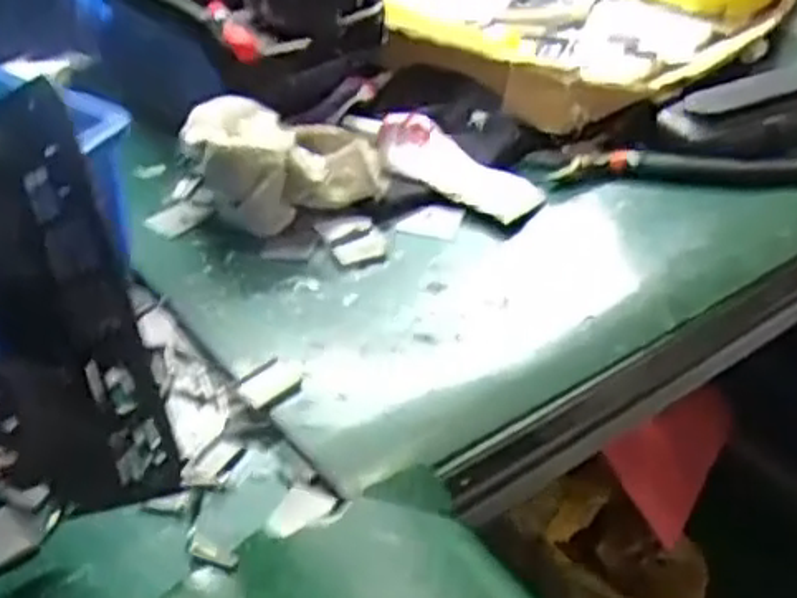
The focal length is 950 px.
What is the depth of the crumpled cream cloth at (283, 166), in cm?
46.8
